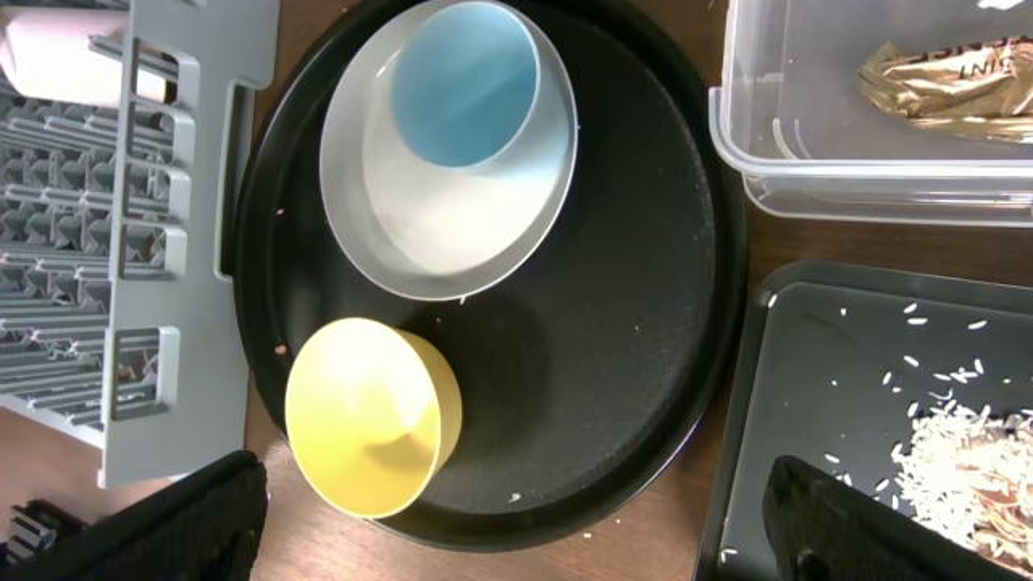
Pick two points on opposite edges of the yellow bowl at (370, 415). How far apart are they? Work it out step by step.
Real span ≈ 12.1 cm
Opposite edges: (326, 501), (411, 332)
Apparent span = √((411 − 326)² + (501 − 332)²) = 189 px
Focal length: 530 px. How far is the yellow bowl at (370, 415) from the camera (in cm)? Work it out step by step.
Depth = focal length × real span / apparent span = 530 × 12.1 / 189 = 33.9 cm
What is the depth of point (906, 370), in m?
0.242
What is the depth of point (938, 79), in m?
0.220
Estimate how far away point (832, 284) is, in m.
0.255
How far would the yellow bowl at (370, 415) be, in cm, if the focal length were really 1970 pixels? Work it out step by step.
Depth = focal length × real span / apparent span = 1970 × 12.1 / 189 = 126.1 cm
